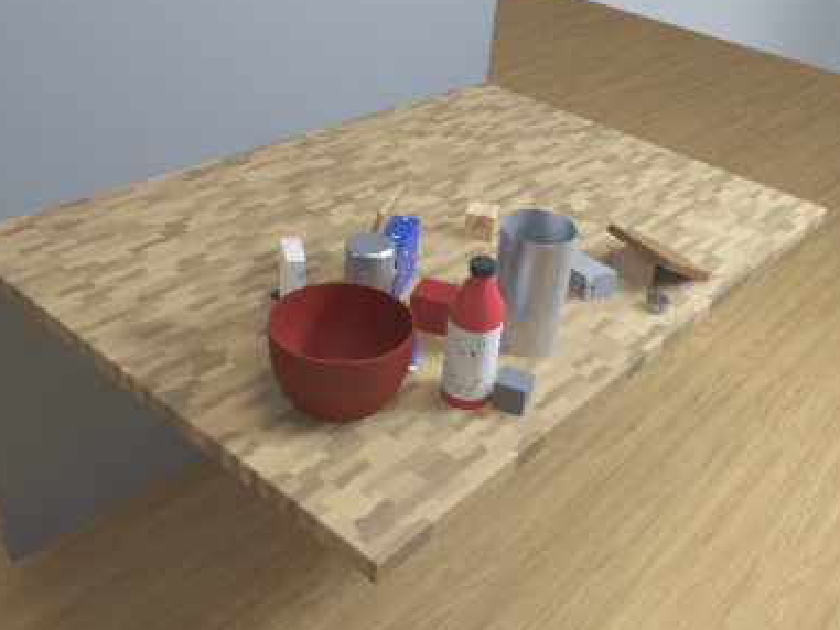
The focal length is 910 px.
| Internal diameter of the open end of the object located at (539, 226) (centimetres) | 9.8 centimetres |
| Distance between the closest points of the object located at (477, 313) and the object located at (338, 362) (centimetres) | 3.8 centimetres |
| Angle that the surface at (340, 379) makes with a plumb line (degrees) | 3° |
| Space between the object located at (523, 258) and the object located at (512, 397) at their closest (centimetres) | 7.9 centimetres |
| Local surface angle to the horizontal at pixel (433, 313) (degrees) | 89° |
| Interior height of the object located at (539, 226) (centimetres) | 16.9 centimetres |
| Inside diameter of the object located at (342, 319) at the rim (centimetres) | 16.4 centimetres |
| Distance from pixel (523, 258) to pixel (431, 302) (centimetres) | 15.2 centimetres |
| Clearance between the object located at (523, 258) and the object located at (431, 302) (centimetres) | 4.7 centimetres |
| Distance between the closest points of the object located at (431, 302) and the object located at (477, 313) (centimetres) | 9.2 centimetres |
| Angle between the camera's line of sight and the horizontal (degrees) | 33° |
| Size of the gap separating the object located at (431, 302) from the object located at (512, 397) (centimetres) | 13.0 centimetres |
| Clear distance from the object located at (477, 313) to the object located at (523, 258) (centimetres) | 7.6 centimetres |
